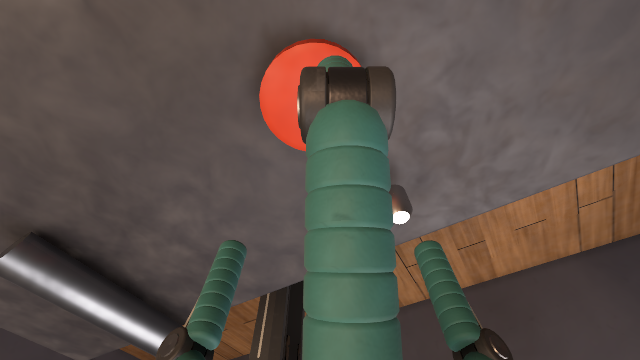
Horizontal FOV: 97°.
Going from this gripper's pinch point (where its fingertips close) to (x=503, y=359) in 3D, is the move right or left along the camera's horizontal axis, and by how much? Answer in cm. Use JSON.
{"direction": "right", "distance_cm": 5.9}

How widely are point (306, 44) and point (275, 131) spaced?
0.075 m

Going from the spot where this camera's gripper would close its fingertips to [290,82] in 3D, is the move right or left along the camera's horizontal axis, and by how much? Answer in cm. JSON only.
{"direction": "left", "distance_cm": 2.8}

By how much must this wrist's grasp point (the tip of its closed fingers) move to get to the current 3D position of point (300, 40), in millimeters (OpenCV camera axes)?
(-21, -121, 95)

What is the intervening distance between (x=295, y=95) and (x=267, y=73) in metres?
0.027

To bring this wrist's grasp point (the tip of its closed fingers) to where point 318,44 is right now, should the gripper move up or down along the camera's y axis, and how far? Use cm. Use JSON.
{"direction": "up", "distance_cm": 11.1}

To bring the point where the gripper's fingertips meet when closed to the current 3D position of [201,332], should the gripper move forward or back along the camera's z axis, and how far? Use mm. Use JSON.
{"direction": "back", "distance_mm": 25}

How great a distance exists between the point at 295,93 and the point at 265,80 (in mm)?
25

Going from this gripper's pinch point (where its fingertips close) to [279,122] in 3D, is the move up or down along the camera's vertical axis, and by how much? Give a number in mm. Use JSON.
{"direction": "up", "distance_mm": 60}

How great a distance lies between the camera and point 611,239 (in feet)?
4.734

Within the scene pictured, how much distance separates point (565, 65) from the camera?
0.237 metres

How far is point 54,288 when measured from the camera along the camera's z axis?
331mm

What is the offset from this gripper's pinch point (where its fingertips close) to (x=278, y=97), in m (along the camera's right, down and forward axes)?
(-0.038, -0.077, 0.098)

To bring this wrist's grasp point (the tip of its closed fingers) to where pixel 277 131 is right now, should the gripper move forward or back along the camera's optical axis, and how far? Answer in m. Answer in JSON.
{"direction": "forward", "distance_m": 0.116}

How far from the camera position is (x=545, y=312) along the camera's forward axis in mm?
1385

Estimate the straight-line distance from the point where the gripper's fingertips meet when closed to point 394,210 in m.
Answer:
0.142

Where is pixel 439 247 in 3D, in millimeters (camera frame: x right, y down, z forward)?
(58, 33, 138)

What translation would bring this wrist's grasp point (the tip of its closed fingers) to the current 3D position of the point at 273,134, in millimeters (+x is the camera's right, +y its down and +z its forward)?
(-49, -55, 140)

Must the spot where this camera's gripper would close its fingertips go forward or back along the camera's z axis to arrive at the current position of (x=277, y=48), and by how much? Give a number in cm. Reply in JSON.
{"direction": "forward", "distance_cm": 9.8}

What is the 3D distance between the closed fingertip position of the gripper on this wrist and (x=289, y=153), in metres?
0.161
